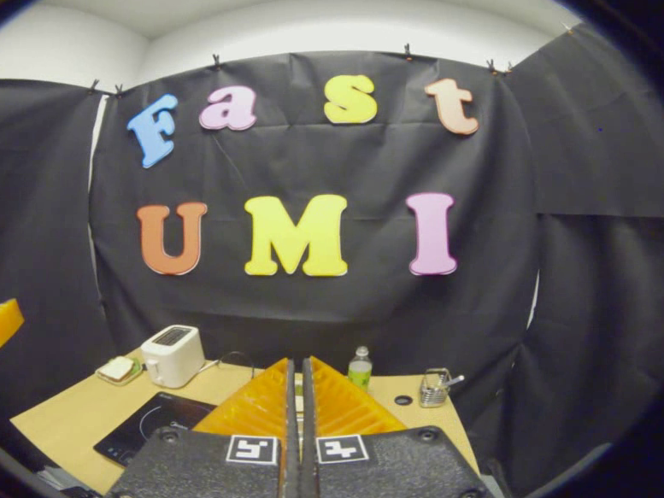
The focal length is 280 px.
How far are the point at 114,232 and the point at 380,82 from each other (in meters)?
1.211

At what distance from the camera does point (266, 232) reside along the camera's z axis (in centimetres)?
93.3

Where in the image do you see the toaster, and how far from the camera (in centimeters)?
(173, 354), 62.0 centimeters

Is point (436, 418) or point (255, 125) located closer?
point (436, 418)

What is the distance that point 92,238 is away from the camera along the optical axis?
749mm

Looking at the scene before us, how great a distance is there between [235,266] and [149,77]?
1.453 m

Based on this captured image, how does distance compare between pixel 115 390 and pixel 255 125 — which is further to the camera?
pixel 255 125

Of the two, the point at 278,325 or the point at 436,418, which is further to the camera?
the point at 278,325

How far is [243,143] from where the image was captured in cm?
92.9

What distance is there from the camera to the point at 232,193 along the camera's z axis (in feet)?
3.085

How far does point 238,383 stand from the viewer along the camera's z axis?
27.94 inches

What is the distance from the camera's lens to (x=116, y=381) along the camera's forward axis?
52.5cm

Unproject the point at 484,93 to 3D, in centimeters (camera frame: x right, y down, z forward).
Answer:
(66.1, -71.7, 82.5)

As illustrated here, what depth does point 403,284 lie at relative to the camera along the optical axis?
88.2cm

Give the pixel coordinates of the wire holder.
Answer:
[434, 388]

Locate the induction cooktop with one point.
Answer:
(154,426)

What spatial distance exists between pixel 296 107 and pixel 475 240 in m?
0.846

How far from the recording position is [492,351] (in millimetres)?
862

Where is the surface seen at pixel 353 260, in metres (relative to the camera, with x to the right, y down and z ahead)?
(0.072, 0.042, 0.905)

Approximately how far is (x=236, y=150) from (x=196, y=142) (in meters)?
0.181
